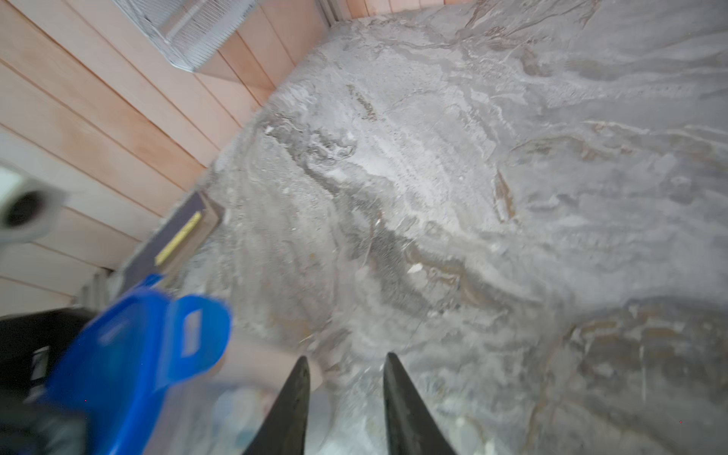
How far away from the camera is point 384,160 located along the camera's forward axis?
0.309 meters

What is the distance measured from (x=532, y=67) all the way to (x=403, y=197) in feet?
0.631

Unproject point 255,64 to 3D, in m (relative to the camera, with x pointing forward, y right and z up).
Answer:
(0.561, -0.207, 0.330)

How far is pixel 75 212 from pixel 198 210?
233 millimetres

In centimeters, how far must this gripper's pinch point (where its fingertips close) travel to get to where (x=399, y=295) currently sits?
13.2

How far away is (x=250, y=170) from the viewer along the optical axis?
1.488ft

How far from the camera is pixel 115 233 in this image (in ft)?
1.681

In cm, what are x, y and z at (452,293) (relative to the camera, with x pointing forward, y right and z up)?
(20.2, 8.2, -5.1)

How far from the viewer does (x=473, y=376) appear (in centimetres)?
17.1

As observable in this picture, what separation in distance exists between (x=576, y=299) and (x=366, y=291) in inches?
5.93

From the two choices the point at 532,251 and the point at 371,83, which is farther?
the point at 371,83

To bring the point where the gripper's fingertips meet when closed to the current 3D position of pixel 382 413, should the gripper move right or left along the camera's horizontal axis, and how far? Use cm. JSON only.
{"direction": "right", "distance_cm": 2.4}

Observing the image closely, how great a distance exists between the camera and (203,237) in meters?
0.408

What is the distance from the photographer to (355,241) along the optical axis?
0.888 ft

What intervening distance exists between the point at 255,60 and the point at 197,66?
0.517 feet

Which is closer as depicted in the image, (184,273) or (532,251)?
(532,251)

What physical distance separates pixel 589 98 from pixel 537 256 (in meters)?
0.154

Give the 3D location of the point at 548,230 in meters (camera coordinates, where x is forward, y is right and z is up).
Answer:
(0.192, 0.151, -0.004)

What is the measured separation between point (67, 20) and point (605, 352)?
2.336ft

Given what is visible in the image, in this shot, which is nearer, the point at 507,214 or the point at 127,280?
the point at 507,214

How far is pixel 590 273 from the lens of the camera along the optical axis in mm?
168

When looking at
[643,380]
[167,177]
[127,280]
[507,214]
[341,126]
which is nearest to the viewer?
[643,380]

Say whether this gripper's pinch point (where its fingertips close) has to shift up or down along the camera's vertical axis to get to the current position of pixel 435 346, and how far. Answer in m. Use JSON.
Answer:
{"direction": "down", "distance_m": 0.034}

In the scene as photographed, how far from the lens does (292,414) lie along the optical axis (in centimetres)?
6.2

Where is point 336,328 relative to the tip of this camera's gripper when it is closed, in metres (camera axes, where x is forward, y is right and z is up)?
(0.137, -0.013, -0.038)

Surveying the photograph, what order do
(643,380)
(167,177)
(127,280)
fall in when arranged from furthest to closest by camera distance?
(167,177), (127,280), (643,380)

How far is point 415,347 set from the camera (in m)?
0.195
